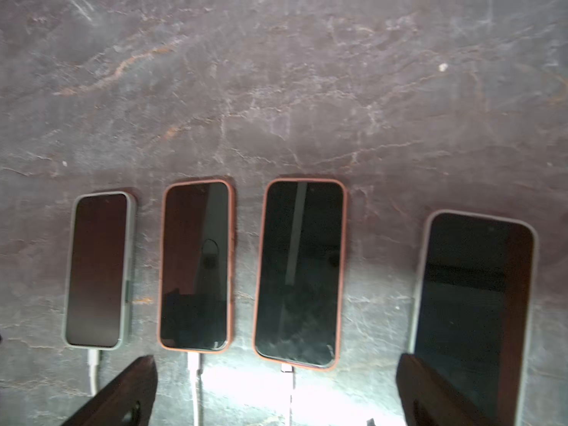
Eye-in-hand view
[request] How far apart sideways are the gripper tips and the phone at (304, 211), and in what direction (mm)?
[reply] Right: 27 millimeters.
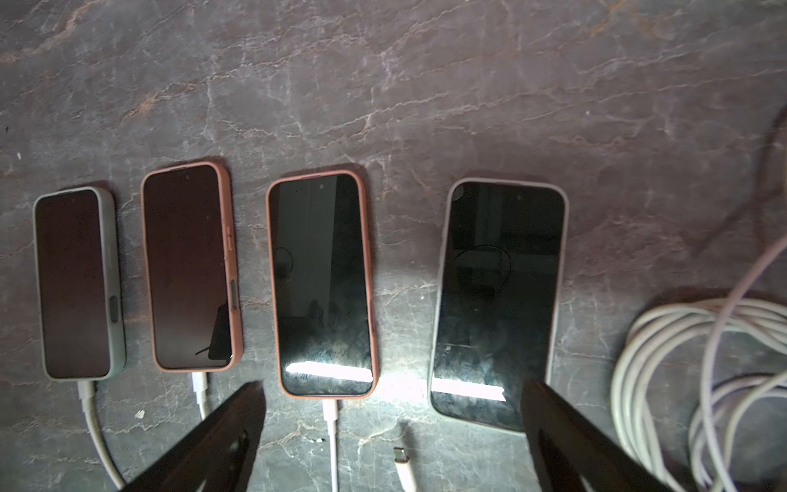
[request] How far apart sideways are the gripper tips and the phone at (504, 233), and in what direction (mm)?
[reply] Right: 75 millimeters.
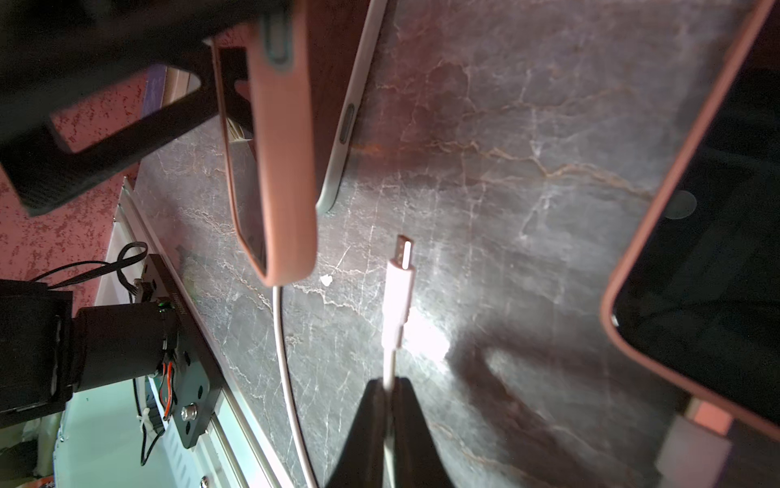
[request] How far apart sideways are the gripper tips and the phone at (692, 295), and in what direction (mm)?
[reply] Right: 85 millimeters.
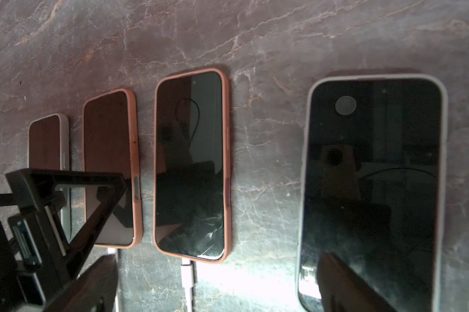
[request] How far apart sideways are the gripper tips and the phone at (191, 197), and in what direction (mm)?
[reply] Left: 21 millimeters.
